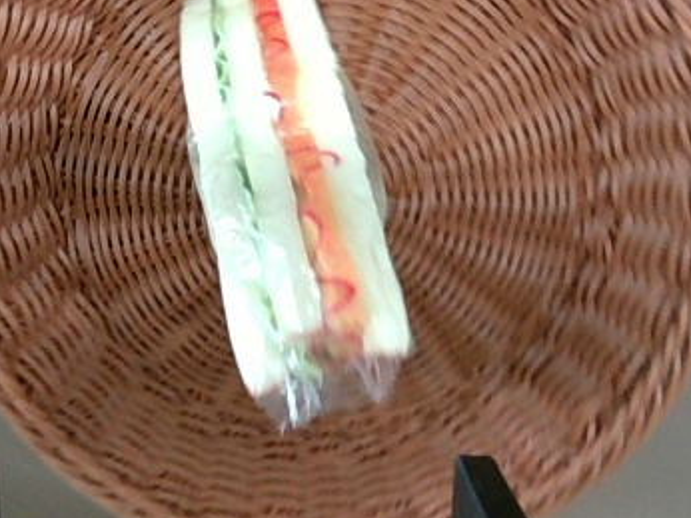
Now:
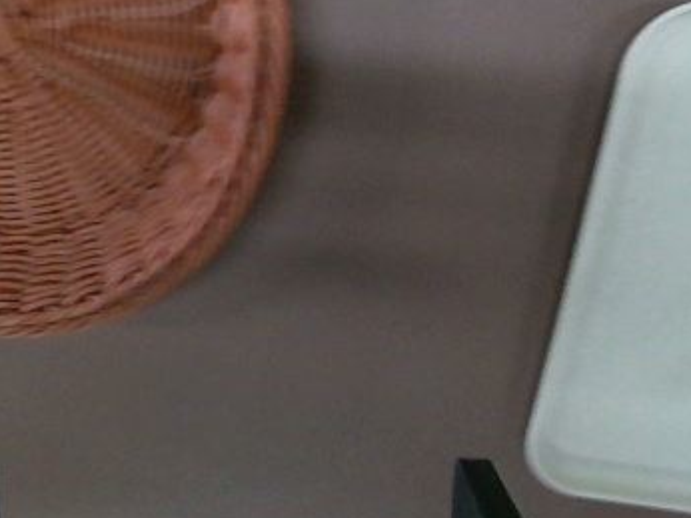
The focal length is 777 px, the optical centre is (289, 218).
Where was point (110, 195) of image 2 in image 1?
[413, 403]
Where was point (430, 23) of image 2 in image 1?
out of view
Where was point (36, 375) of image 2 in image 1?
out of view
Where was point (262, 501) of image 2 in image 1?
out of view
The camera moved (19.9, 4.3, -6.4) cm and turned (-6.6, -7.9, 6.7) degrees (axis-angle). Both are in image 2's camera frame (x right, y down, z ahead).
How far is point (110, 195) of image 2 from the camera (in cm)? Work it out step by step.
In image 1: (413, 403)
Lens distortion: small
Without the rotation = (413, 403) rotated by (6.6, 7.9, -6.7) degrees = (538, 293)
Parallax in x = 538 − 110 = 428 px
Pixels from centre = 538 − 289 = 249 px
Depth = (focal length × move right − pixels from centre × move ahead) / parallax = (777 × 19.9 − 249 × (-6.4)) / 428 = (15462.3 − (-1593.6)) / 428 = 17055.9 / 428 = 39.9 cm
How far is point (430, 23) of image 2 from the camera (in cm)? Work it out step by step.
In image 1: out of view, so can't triangulate
Estimated depth ≈ 35.8 cm
